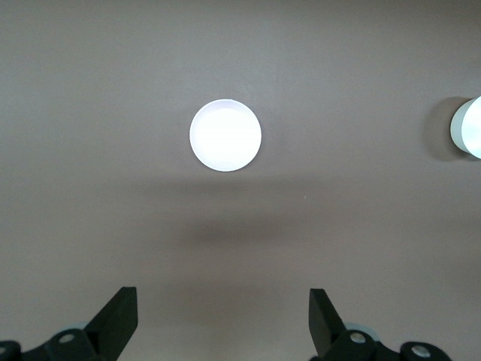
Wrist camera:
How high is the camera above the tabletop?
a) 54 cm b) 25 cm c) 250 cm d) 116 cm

a)

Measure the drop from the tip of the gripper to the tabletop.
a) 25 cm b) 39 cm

b)

